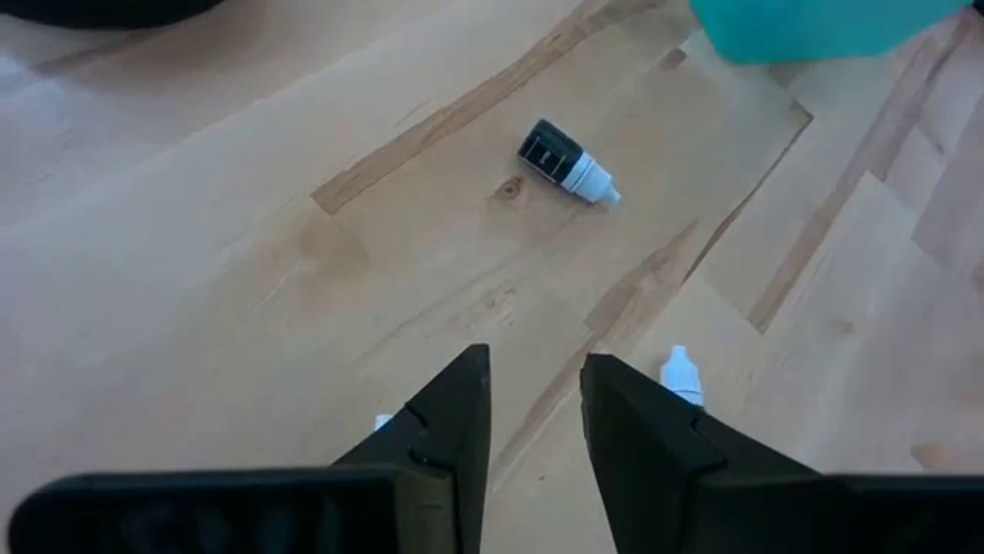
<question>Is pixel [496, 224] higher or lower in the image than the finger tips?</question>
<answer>Pixel [496, 224] is higher in the image.</answer>
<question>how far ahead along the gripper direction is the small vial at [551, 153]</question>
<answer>Around 12.2 cm forward.</answer>
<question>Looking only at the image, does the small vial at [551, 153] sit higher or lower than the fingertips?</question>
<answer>In the image, the small vial at [551, 153] appears higher than the fingertips.</answer>
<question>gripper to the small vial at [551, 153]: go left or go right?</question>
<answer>My answer: right.</answer>
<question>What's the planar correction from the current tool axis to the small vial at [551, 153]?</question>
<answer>Go 1.3 cm right and 3.4 cm up.</answer>
